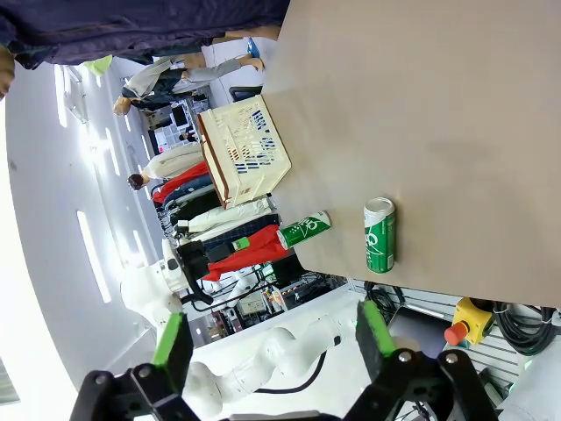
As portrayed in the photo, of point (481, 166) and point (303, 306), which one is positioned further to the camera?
point (303, 306)

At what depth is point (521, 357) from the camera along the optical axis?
42.5 cm

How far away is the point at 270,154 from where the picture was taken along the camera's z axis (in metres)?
0.900

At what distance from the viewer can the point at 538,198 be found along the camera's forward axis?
0.233 metres

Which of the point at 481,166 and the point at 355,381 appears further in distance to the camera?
the point at 355,381

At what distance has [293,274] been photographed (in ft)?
11.654

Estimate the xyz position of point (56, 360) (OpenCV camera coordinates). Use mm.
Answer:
(-1647, 1059, 1716)

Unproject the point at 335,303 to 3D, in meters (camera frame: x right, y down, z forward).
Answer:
(0.396, 0.627, 2.185)

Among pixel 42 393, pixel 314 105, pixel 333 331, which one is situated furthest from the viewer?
pixel 42 393

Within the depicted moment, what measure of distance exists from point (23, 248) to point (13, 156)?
0.831m

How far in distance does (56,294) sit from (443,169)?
109.82 inches

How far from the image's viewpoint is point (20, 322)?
1680 millimetres

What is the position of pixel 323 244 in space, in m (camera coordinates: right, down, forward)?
(0.128, 0.080, 0.913)

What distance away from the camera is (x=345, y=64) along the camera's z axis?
18.11 inches

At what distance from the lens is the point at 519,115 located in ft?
0.733

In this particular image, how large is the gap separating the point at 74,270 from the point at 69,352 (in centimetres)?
95.6

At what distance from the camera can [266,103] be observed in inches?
35.54

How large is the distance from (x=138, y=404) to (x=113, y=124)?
6.558 m

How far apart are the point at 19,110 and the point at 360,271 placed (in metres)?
3.243

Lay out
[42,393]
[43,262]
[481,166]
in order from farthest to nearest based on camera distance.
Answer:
1. [43,262]
2. [42,393]
3. [481,166]

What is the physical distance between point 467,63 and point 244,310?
429.6 cm

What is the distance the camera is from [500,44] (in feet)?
0.675

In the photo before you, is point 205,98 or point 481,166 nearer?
point 481,166
